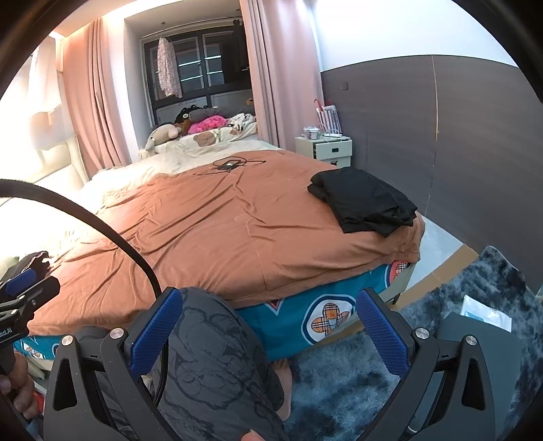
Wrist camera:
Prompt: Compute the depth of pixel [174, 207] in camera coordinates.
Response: 657 millimeters

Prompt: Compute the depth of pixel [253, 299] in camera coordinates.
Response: 419 millimeters

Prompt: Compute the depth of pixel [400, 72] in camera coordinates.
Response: 938 millimeters

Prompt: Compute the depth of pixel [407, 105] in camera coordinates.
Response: 1023 millimeters

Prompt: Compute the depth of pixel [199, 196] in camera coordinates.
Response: 706 millimeters

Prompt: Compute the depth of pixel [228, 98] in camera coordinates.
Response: 2391 millimeters

